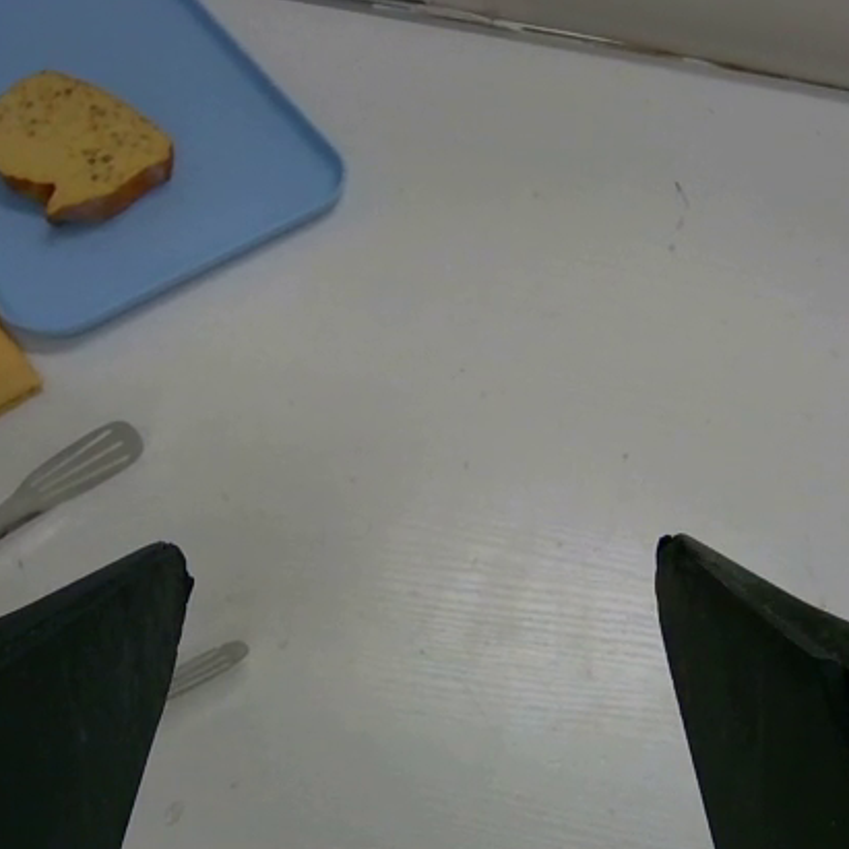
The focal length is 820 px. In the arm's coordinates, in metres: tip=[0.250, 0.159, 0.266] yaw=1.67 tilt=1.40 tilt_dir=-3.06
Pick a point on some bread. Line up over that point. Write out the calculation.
Bread: at (69, 145)
Where the gripper would land: (410, 771)
Offset right in the picture ≈ -0.204 m
Offset up in the picture ≈ 0.336 m
Picture right, in the arm's axes = (cos(yaw), sin(yaw)) = (cos(1.67), sin(1.67)) = (-0.099, 0.995)
Picture up, in the arm's axes = (-sin(yaw), cos(yaw)) = (-0.995, -0.099)
Move = offset right · picture right + offset up · picture up = -0.204 · (-0.099, 0.995) + 0.336 · (-0.995, -0.099) = (-0.314, -0.236) m
Target = tip + move = (0.250, 0.159) + (-0.314, -0.236) = (-0.064, -0.077) m
Distance to move = √((-0.314)² + (-0.236)²) = 0.393 m
Lined up before moving (within 0.02 m)? 0.393 ≥ 0.02, so no
